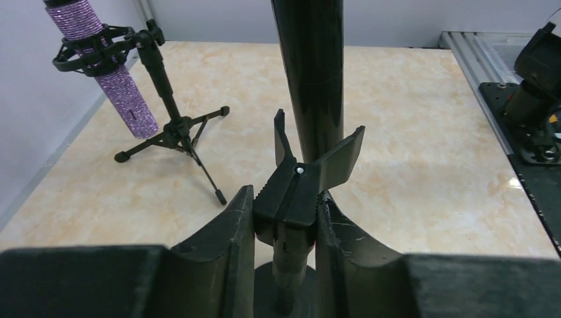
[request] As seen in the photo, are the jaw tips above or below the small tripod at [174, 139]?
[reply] below
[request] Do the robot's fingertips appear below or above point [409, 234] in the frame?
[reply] above
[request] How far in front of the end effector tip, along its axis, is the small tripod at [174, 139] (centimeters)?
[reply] 19.2
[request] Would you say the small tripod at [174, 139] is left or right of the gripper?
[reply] left
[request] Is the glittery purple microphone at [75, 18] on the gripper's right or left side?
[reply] left
